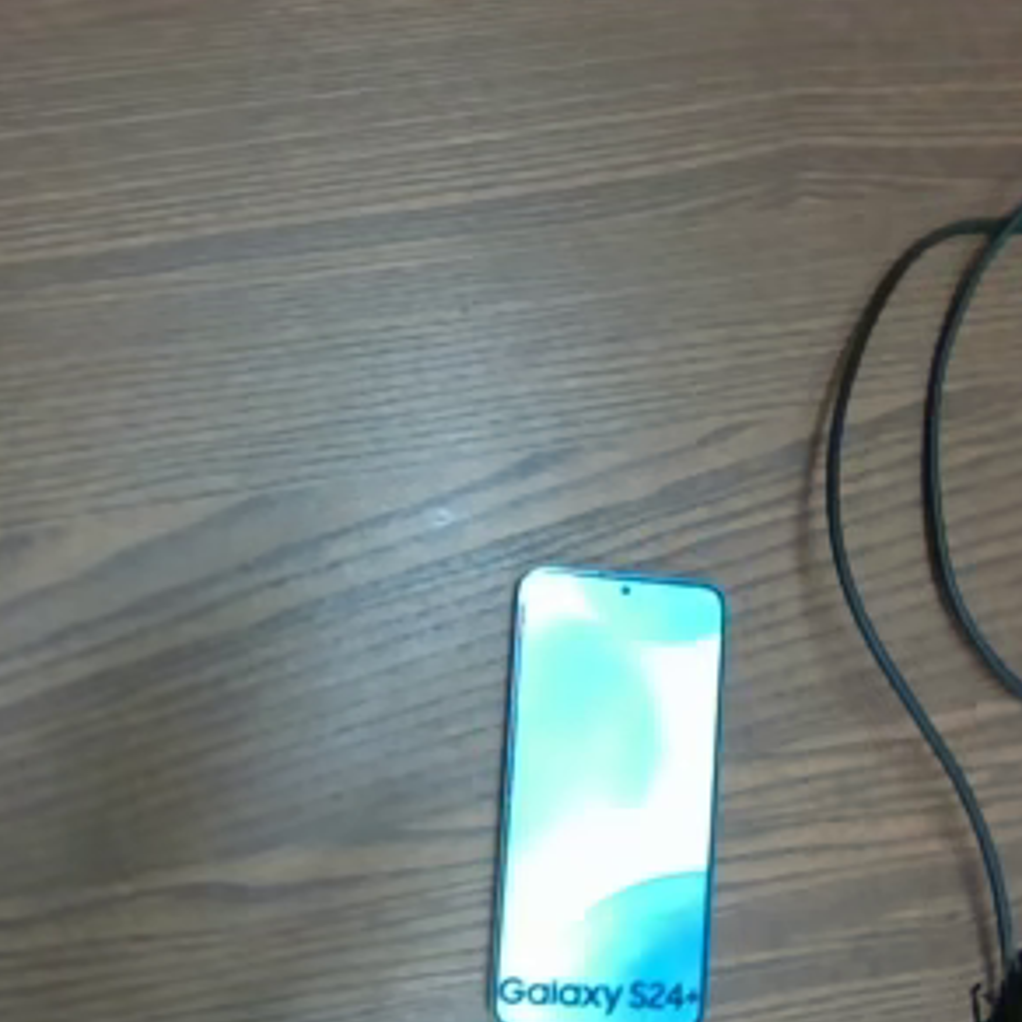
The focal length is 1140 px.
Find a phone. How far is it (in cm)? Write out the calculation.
Position in the image: (617, 635)
Endpoints: (505, 798), (714, 811)
Apparent span = √((714 − 505)² + (811 − 798)²) = 209 px
True span ≈ 7.4 cm
Distance from the camera = focal length × true span ÷ apparent span = 1140 × 7.4 ÷ 209 = 40.4 cm
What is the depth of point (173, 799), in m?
0.379
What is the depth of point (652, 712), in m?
0.398
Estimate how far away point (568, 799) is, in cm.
39.2
